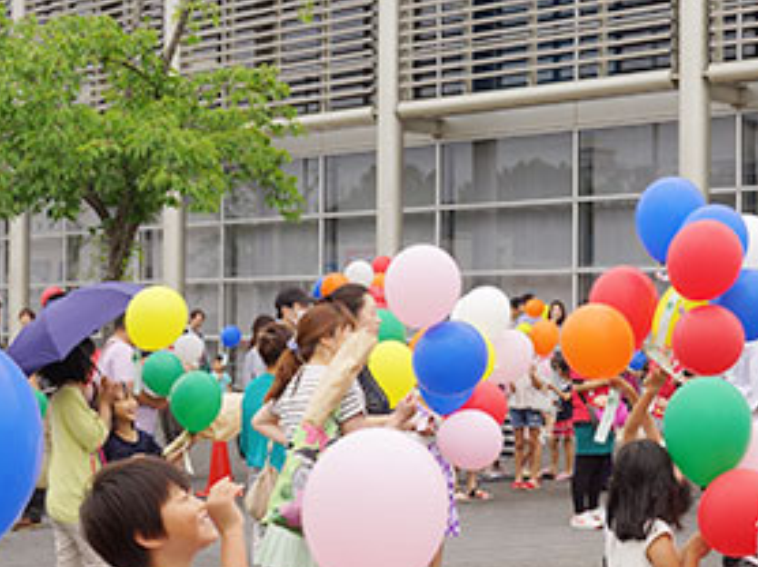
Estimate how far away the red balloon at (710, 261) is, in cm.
500.4
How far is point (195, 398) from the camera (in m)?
7.461
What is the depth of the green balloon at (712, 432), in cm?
429.7
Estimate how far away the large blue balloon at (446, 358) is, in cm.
554.7
